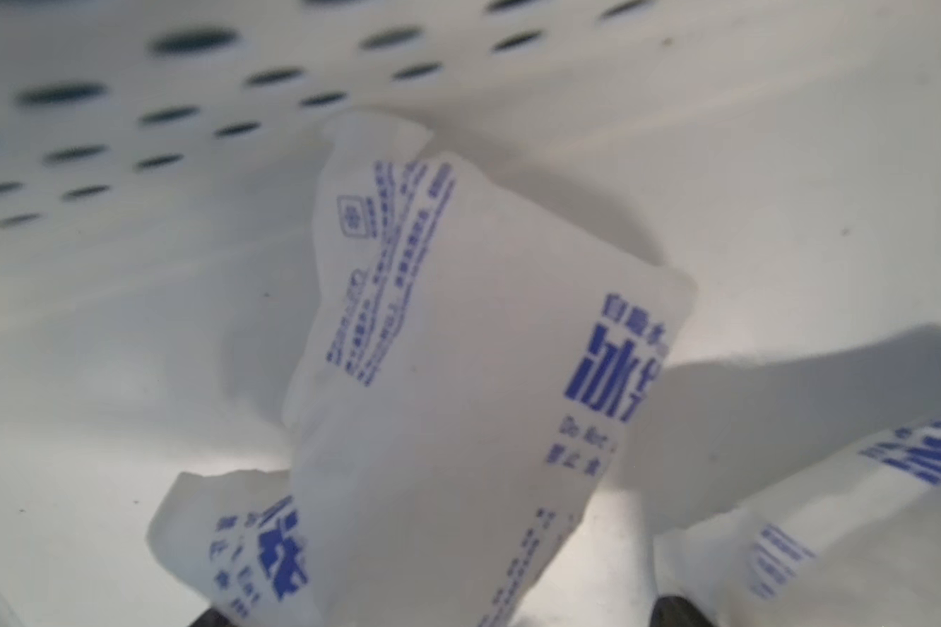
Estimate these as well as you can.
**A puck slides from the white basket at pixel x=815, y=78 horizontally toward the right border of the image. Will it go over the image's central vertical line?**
No

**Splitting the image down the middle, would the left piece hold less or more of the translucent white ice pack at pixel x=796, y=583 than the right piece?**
Less

